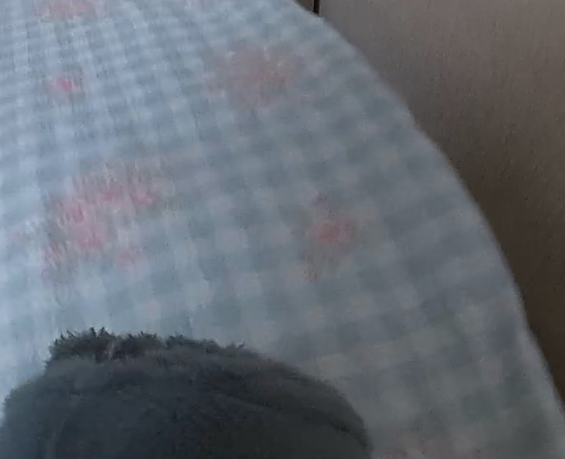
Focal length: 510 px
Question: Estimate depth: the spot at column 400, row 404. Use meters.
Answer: 0.140 meters.

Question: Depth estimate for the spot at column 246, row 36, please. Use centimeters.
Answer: 24.9 centimeters.

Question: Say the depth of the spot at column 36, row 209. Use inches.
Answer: 7.0 inches.

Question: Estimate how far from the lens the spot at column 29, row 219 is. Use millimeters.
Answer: 174 millimeters.

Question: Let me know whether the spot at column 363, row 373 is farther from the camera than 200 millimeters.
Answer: No.

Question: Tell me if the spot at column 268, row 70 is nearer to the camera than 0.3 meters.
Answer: Yes.

